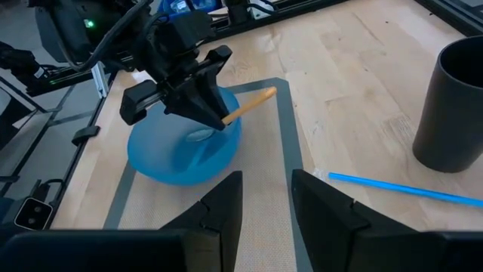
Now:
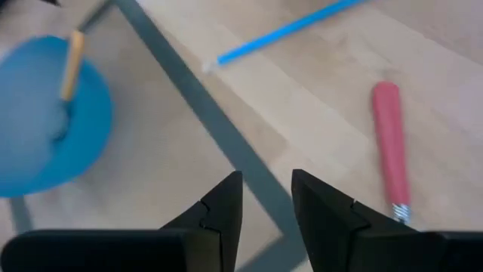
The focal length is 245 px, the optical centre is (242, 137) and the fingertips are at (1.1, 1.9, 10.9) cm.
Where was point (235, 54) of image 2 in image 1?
[345, 179]
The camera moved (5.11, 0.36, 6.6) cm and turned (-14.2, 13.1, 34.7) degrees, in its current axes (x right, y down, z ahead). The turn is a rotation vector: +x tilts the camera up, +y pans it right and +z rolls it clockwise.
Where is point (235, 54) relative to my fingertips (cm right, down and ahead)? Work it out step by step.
Match in image 1: (345, 179)
Lens distortion: small
Without the rotation = (345, 179) rotated by (14.2, -13.1, -34.7) degrees = (275, 74)
Disparity in x = 275 − 235 = 40 px
Pixels from centre = 275 − 242 = 33 px
Depth = (focal length × move right − pixels from centre × move ahead) / disparity = (245 × 5.11 − 33 × 6.6) / 40 = (1251.95 − 217.8) / 40 = 1034.15 / 40 = 25.9 cm
Right of the camera = (x − centre x) × depth / focal length = (235 − 242) × 25.9 / 245 = -0.7 cm
Down from the camera = (y − centre y) × depth / focal length = (54 − 137) × 25.9 / 245 = -8.8 cm
Offset = (right, down, depth) − fingertips = (-0.7, -8.8, 25.9) − (1.1, 1.9, 10.9) = (-1.8, -10.7, 15.0) cm
Between the fingers? no
